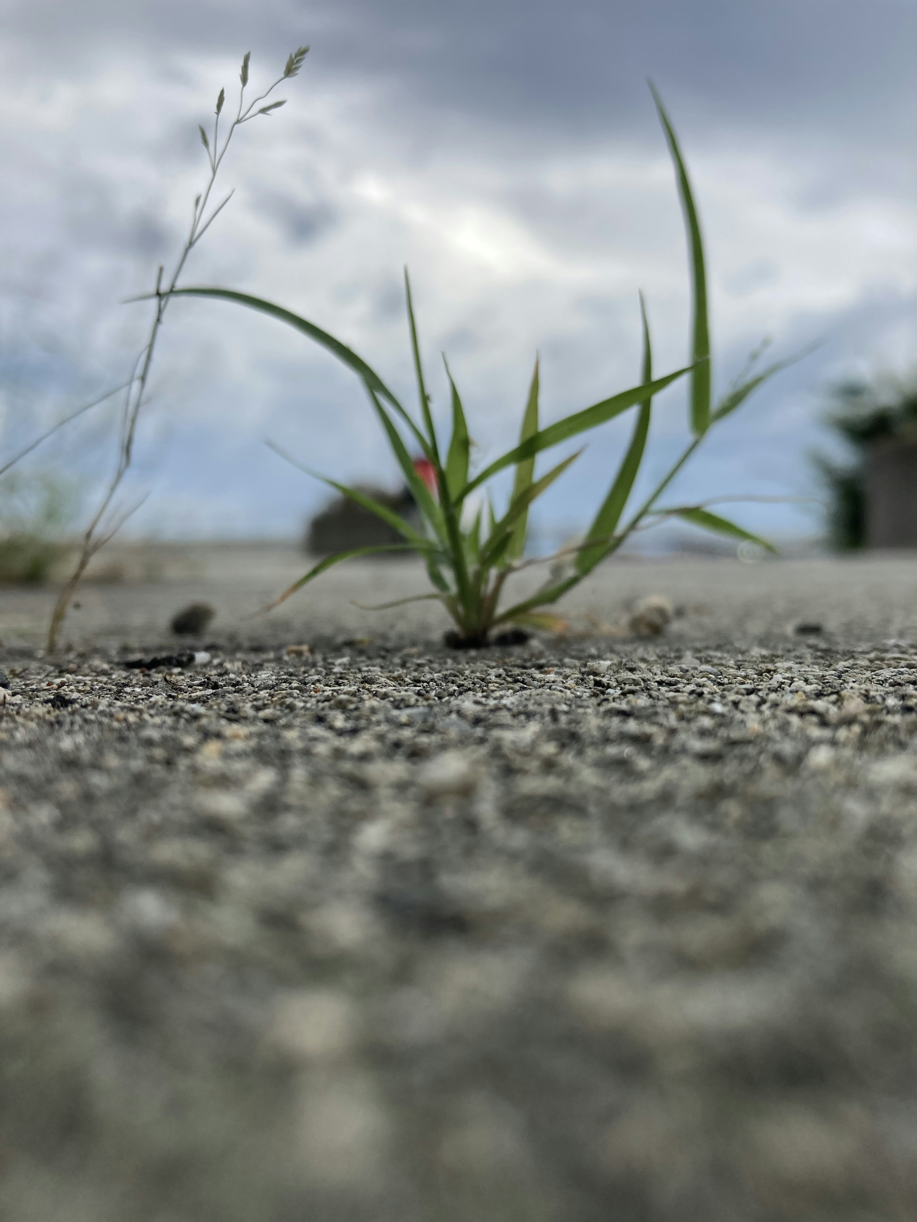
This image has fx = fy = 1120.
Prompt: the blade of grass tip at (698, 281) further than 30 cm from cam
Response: No

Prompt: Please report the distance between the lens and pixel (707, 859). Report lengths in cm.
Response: 14.0 cm

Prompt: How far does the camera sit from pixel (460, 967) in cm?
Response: 13.2 cm

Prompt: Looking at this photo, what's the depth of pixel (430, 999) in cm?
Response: 13.0 cm

